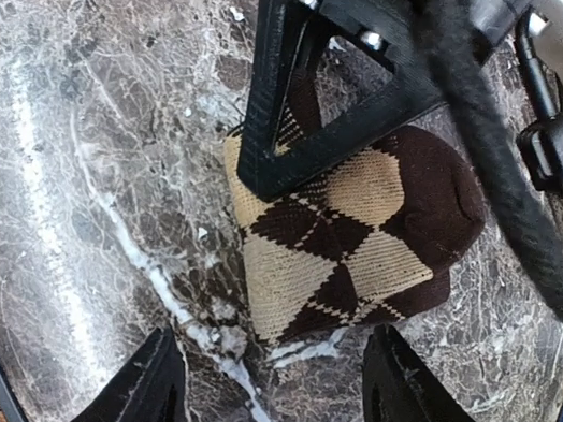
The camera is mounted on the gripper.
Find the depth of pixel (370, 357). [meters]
0.077
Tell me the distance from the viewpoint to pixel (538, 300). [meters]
0.206
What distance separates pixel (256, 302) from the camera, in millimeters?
123
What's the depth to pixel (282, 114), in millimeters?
113
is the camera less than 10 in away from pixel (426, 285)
Yes
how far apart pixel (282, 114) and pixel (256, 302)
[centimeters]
6.3
